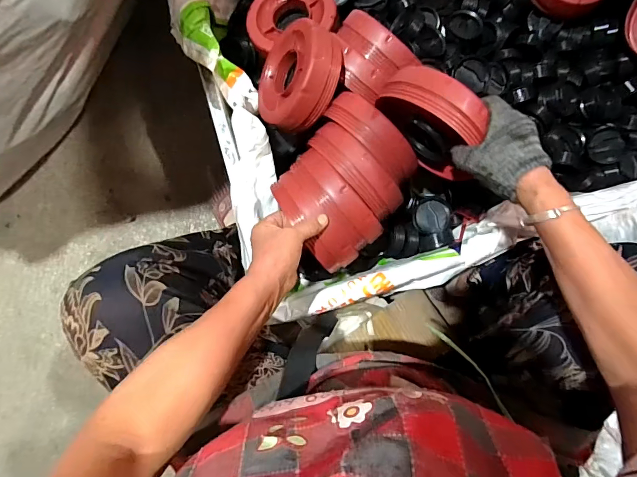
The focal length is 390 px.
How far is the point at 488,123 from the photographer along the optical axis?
0.408m

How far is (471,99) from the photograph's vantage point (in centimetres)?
40.8

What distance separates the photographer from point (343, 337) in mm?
627

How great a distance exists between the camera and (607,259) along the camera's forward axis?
34.5 cm

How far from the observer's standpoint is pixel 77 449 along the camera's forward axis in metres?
0.308

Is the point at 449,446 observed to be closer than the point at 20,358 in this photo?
Yes

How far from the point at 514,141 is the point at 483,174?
45mm

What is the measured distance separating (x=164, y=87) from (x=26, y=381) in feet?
2.094

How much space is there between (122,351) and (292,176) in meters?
0.280

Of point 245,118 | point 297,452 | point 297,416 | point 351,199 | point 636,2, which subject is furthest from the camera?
point 636,2

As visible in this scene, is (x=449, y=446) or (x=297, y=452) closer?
(x=449, y=446)

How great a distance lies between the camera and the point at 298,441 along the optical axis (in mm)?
280

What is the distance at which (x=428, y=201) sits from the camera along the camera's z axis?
718mm

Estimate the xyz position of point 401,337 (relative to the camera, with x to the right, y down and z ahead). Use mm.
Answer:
(140, 160, 651)

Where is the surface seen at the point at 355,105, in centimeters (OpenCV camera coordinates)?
(5.1, -18.0, 51.2)

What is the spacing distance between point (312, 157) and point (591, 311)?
0.362 m

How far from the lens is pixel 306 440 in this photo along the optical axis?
28.0cm

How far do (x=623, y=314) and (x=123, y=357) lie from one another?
448mm

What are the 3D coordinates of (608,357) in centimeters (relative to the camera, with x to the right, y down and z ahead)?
(25.6, 10.4, 33.7)

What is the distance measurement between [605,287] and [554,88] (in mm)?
556

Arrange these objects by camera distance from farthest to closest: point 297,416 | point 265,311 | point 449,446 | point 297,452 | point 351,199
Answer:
point 351,199 > point 265,311 > point 297,416 > point 297,452 > point 449,446

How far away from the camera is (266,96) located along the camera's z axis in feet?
1.997

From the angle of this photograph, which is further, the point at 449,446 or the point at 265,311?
the point at 265,311
